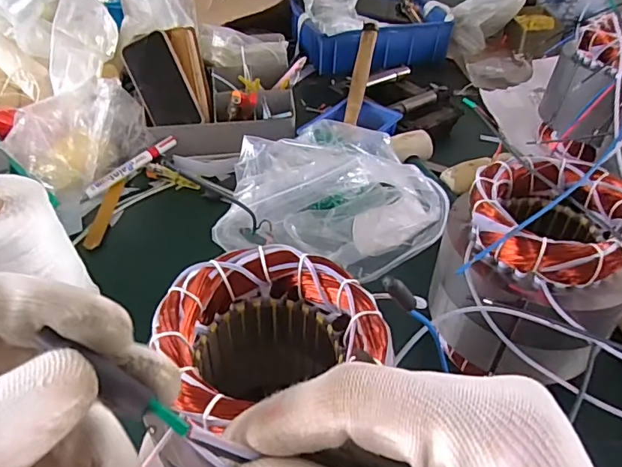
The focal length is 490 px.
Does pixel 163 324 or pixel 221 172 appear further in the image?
pixel 221 172

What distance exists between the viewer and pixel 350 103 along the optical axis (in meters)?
0.764

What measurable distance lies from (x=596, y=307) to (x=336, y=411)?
31.5 centimetres

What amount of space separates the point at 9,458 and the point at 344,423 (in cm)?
8.3

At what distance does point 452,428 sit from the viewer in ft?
0.409

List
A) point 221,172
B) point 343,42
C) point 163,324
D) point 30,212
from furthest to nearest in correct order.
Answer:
point 343,42 → point 221,172 → point 30,212 → point 163,324

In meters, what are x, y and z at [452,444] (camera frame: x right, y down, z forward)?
(0.036, 0.053, 0.123)

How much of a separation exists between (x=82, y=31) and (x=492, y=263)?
0.629 m

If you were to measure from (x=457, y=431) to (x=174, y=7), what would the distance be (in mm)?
770

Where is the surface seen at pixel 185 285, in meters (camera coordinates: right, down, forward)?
(-0.078, 0.032, 0.302)

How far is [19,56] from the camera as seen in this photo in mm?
703

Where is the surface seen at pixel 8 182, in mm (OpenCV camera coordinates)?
(-268, -45, 427)

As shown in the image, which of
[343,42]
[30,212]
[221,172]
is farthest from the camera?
[343,42]

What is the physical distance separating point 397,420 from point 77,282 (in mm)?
431

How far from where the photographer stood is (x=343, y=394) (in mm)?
133

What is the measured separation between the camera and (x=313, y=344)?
365 mm

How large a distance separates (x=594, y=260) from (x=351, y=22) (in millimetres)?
751

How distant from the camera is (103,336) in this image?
136 millimetres

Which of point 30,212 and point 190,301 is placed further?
point 30,212

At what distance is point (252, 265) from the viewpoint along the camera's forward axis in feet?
1.052

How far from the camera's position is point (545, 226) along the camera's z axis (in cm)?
46.6

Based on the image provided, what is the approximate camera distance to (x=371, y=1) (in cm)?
107.9

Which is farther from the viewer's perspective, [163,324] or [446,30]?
[446,30]
